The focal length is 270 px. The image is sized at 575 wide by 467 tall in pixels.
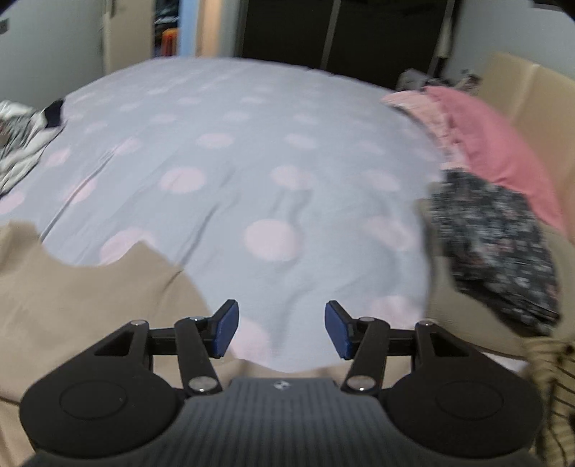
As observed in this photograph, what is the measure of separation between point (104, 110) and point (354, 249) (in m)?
0.743

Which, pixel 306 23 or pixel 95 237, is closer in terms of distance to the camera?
pixel 95 237

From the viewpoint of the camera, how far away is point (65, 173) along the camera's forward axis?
14.05 inches

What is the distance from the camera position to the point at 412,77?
1.263 metres

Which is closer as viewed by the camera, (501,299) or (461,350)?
(461,350)

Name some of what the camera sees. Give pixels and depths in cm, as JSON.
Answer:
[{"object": "bedsheet", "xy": [251, 151], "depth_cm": 46.1}]

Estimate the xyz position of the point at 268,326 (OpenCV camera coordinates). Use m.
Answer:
(-0.016, 0.080, 0.246)

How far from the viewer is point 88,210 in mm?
309

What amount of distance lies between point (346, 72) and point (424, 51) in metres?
0.587

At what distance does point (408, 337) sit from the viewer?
8.4 centimetres

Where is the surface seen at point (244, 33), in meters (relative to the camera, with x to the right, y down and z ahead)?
(-0.286, -1.481, 1.463)

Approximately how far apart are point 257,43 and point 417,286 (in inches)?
75.66

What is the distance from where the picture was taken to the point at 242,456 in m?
0.035

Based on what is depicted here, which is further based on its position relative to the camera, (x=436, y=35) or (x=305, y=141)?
(x=436, y=35)

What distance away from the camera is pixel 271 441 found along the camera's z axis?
0.040 m

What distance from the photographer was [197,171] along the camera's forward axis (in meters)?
0.397

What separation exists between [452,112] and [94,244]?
0.918m

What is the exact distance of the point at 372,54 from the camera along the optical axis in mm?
1402
